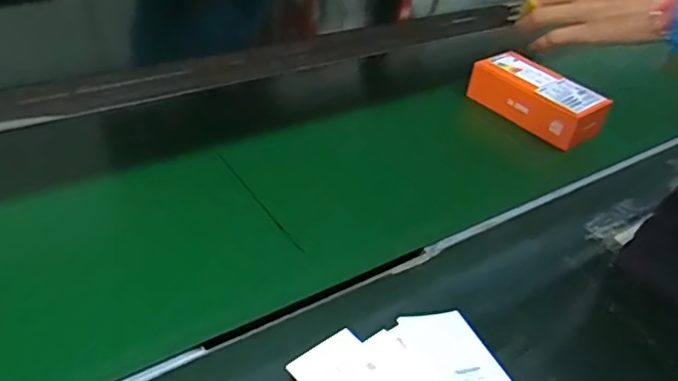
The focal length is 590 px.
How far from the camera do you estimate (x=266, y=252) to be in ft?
1.98

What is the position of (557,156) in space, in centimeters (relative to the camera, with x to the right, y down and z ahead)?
(30.7, -4.8, 83.0)

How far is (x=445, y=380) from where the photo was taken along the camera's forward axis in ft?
1.46

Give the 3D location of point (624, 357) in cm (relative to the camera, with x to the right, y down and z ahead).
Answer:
(27.7, 16.2, 57.5)

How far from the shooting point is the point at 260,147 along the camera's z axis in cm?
73.6

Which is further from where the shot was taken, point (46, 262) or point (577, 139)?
point (577, 139)

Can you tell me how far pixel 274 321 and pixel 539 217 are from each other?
13.25 inches

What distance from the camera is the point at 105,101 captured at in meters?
0.79

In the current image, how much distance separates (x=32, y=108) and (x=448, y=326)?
0.59 meters

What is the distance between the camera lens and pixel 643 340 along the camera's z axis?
0.57m

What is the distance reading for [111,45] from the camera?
1.51m

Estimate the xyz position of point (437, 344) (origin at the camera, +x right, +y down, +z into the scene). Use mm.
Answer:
(78, 123, 473)

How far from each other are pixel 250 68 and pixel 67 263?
46.2cm

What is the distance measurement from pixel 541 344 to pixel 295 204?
291 mm

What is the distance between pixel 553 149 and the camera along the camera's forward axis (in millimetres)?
839

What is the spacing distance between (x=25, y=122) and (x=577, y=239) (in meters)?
0.68

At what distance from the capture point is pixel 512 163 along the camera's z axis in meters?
0.83

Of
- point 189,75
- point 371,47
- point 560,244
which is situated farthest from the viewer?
point 371,47

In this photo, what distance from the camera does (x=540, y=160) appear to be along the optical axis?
2.730 feet

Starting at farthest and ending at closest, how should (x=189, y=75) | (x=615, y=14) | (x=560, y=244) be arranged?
1. (x=189, y=75)
2. (x=560, y=244)
3. (x=615, y=14)

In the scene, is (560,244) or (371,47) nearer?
(560,244)

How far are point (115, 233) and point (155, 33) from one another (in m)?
1.12
